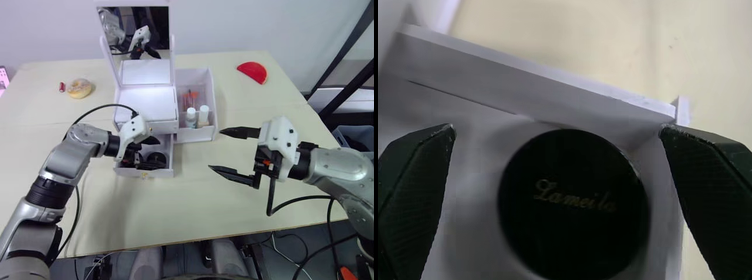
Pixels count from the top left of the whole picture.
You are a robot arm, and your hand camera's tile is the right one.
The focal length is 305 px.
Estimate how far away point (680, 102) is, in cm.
11.3
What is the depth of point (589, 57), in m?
0.191
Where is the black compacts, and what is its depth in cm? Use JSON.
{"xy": [572, 215], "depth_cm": 8.5}
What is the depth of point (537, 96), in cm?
12.4
